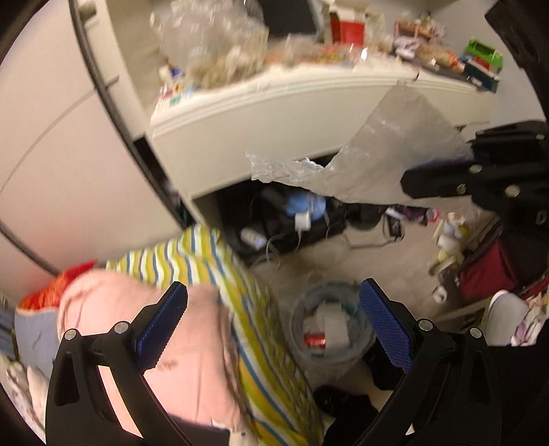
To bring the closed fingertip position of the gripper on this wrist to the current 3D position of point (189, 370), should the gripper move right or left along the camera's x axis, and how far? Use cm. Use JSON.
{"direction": "left", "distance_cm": 12.7}

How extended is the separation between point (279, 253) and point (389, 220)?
619 mm

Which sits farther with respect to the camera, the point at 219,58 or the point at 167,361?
the point at 219,58

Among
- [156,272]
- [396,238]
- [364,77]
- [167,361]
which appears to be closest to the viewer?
[167,361]

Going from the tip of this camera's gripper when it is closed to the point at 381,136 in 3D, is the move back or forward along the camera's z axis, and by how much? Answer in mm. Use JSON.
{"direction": "back", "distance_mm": 46}

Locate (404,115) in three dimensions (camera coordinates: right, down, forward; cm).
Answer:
(5.8, -4.7, 7.0)

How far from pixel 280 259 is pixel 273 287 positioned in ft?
0.463

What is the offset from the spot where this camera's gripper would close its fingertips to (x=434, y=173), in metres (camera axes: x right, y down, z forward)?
(0.083, -0.060, -0.048)

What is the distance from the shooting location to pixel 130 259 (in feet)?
1.794

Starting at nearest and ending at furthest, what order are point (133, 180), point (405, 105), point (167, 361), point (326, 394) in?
1. point (405, 105)
2. point (167, 361)
3. point (133, 180)
4. point (326, 394)

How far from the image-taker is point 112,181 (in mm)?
383

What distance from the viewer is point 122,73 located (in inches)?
8.11

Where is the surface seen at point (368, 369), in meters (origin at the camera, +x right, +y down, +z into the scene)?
(0.388, 0.593, 0.637)

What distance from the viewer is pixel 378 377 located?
1.930ft

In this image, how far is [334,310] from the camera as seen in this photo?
644 millimetres

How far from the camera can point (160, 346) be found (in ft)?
0.236

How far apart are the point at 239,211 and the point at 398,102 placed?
3.032ft

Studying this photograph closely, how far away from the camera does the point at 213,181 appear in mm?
424

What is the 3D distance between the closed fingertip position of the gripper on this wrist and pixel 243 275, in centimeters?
43.5

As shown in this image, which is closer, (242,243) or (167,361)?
(167,361)

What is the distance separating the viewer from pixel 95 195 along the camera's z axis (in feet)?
1.249

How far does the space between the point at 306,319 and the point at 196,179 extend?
54.4 centimetres

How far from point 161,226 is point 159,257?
90 mm

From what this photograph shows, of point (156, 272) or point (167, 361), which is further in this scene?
point (156, 272)

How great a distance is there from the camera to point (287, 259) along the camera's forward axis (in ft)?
3.187

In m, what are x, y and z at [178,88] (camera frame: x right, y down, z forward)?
(-0.219, -0.312, 0.382)

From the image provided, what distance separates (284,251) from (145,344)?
33.69 inches
